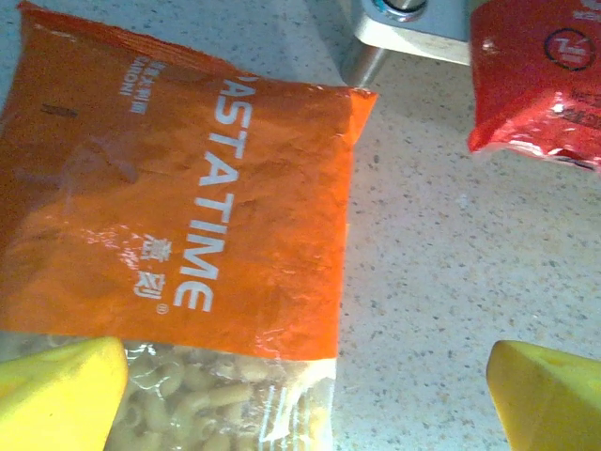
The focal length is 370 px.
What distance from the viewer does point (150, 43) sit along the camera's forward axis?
0.186m

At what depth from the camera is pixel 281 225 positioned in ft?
0.552

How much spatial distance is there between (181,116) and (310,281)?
95mm

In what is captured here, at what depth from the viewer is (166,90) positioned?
0.534 feet

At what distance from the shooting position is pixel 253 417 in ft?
0.536

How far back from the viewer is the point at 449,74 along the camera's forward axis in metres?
0.257

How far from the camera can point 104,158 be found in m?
0.152

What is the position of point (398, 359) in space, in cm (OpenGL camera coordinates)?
(5.6, -7.6, -20.6)

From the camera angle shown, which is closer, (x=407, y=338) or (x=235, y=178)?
(x=235, y=178)

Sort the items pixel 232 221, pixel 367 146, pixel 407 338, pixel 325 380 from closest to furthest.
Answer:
pixel 232 221 < pixel 325 380 < pixel 407 338 < pixel 367 146

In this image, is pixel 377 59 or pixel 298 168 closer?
pixel 298 168

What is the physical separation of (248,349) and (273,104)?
0.375 feet

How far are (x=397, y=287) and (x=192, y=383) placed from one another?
12.4 centimetres

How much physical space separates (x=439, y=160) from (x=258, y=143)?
13.2 centimetres

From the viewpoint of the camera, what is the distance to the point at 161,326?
0.154 meters

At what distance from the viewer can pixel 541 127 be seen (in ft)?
0.497

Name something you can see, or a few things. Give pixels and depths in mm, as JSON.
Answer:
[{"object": "metal shelf leg", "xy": [368, 56], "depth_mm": 212}, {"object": "red box", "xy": [539, 85], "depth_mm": 150}]

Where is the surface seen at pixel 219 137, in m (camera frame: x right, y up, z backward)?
(-0.036, 0.039, -0.163)
